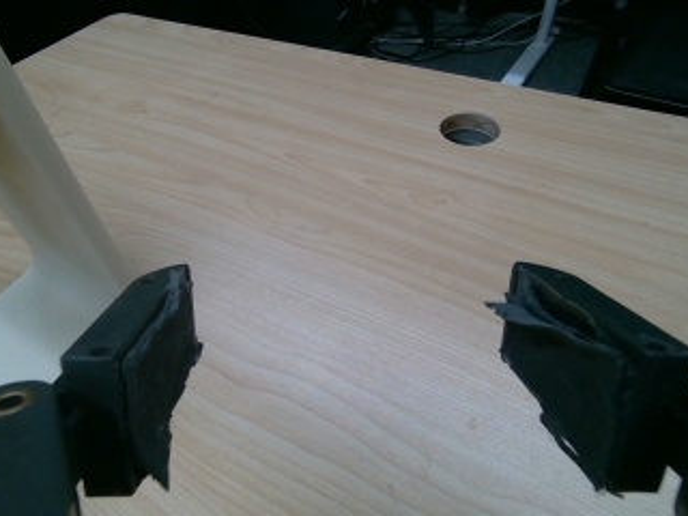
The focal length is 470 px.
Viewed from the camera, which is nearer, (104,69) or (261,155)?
(261,155)

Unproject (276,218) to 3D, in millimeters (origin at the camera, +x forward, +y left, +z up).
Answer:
(345, 51, 29)

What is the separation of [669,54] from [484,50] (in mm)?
1074

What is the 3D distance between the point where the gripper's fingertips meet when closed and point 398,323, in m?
0.173

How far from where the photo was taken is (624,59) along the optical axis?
36.31 inches

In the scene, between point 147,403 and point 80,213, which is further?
point 80,213

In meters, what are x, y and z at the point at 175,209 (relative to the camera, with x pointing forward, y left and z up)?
(0.357, 0.132, 0.038)

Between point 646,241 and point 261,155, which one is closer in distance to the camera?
point 646,241

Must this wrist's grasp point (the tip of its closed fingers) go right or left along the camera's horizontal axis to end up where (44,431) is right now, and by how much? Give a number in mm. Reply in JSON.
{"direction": "left", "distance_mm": 37}

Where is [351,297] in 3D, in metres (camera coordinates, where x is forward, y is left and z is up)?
(0.294, -0.004, -0.025)

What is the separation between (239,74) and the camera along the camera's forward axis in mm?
499

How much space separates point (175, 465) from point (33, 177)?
6.03 inches

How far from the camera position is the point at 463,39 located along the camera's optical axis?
1959 millimetres

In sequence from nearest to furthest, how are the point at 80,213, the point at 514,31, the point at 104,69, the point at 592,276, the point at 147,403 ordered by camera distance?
the point at 147,403 < the point at 80,213 < the point at 592,276 < the point at 104,69 < the point at 514,31

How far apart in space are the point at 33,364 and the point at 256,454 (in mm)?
143

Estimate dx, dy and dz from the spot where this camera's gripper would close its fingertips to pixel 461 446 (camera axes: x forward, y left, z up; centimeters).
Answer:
(11.9, -5.6, -8.5)

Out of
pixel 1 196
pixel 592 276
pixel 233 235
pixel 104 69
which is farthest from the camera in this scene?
pixel 104 69

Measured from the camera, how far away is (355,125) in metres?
0.420

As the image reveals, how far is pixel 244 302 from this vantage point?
0.294 meters

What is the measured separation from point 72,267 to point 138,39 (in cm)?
43.4

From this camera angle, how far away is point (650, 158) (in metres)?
0.372

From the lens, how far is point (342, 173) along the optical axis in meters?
0.377

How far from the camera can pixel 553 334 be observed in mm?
86

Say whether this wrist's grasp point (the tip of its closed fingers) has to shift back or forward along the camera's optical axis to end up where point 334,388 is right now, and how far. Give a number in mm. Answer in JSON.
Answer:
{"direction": "forward", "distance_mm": 141}

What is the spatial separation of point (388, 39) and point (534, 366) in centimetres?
214.2

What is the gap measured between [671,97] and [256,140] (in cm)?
80.8

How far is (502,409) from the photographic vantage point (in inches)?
9.59
